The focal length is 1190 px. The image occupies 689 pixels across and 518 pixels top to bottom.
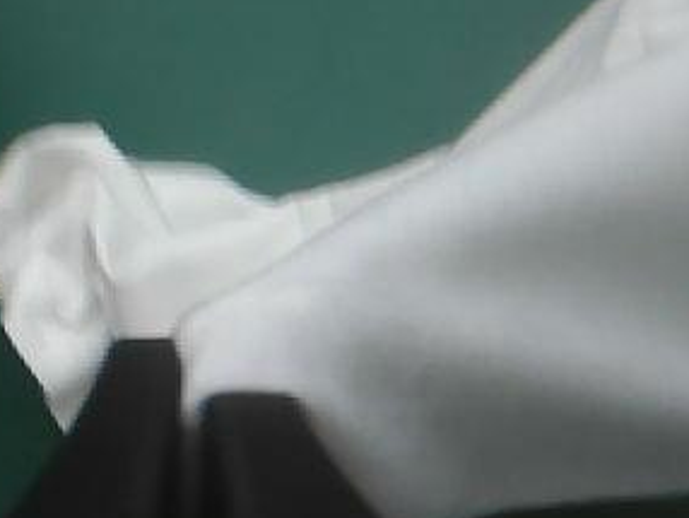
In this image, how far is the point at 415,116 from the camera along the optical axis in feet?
1.658

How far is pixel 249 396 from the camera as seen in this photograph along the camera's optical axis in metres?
0.104

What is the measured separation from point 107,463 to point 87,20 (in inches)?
19.27

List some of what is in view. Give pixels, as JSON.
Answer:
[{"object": "T-shirt", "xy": [629, 287]}]

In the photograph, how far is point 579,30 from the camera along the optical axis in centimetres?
48.4

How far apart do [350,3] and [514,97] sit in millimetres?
88

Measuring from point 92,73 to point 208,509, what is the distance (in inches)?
18.37

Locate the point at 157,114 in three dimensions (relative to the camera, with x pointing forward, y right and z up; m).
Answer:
(0.531, -0.084, 0.065)

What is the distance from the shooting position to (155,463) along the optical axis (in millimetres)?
93

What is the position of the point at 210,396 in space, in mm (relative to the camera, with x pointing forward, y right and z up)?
(104, -11, -12)

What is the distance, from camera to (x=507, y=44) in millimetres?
502

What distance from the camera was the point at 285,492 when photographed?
0.089m

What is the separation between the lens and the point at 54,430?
0.497m

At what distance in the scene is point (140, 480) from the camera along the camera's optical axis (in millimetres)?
90

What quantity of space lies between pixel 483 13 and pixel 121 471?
0.442 m
